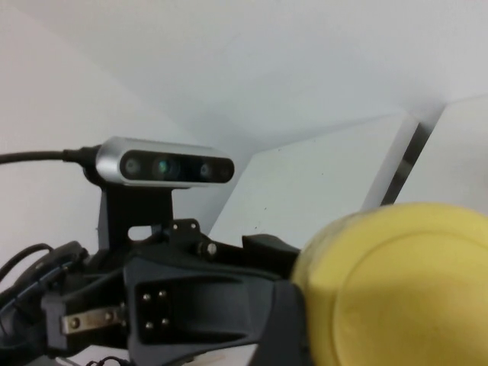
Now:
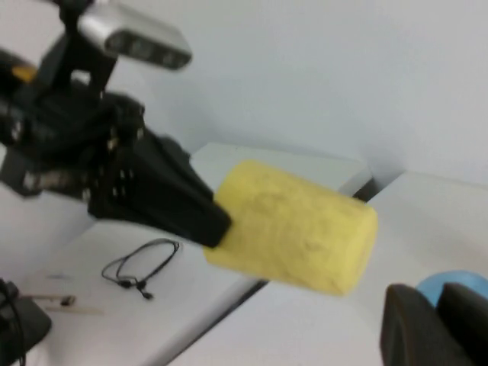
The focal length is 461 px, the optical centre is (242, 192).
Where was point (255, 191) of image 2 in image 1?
moved
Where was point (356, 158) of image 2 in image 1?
[394, 111]
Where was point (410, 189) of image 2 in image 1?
[459, 120]
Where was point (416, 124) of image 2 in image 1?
[436, 55]
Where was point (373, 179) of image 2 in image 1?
[419, 124]
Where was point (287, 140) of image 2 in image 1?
[321, 122]
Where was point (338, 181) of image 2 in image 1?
[385, 141]
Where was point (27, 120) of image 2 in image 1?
moved
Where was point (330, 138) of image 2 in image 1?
[360, 103]
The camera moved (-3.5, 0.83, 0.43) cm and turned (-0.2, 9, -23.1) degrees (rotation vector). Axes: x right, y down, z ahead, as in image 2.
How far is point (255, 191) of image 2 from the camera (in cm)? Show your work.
Match in image 1: it moved, so can't triangulate
Estimated depth ≈ 25.8 cm
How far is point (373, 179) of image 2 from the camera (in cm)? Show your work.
Match in image 1: (419, 124)
Lens distortion: small
With the camera's turn undone = (419, 124) rotated by (0.2, -9, 23.1) degrees = (354, 183)
Parallax in x = 354 - 373 = -19 px
Pixels from centre = 354 - 242 = 112 px
Depth = (focal length × move right - pixels from centre × move ahead) / parallax = (461 × (-3.5) - 112 × 0.43) / (-19) = (-1613.5 - 48.16) / (-19) = -1661.66 / (-19) = 87.5 cm
